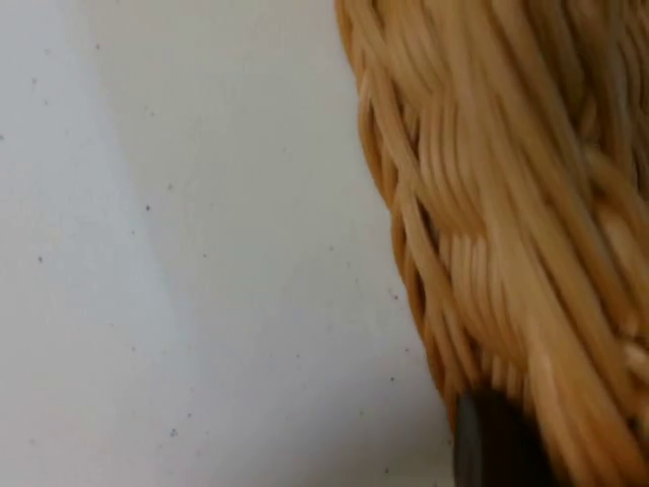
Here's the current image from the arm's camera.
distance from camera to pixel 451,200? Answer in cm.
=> About 10.5 cm.
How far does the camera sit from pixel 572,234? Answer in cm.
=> About 9.3 cm.
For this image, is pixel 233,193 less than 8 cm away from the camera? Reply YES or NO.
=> NO.
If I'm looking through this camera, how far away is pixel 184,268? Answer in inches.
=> About 4.5 in.
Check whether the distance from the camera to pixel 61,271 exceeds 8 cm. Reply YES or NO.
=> YES.
